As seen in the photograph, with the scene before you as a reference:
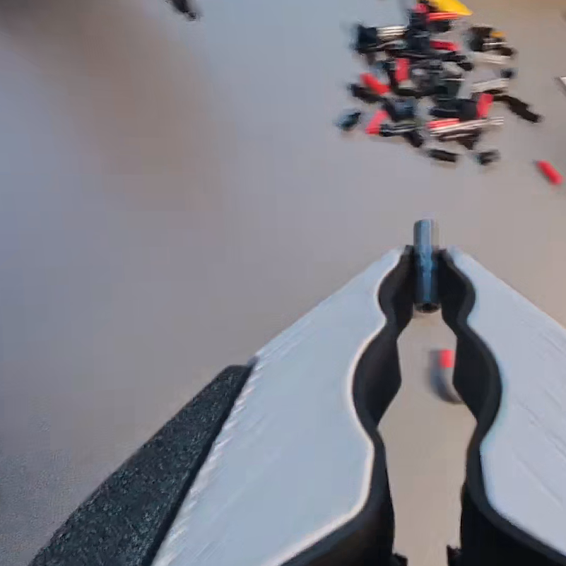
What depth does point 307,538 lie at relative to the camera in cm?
6.8

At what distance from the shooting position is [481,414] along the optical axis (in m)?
0.095

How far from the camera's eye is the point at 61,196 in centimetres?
28.0

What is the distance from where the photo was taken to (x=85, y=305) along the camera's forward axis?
25.7 cm

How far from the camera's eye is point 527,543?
2.37 inches

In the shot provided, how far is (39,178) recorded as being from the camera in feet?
0.932

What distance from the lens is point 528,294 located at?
0.855 feet
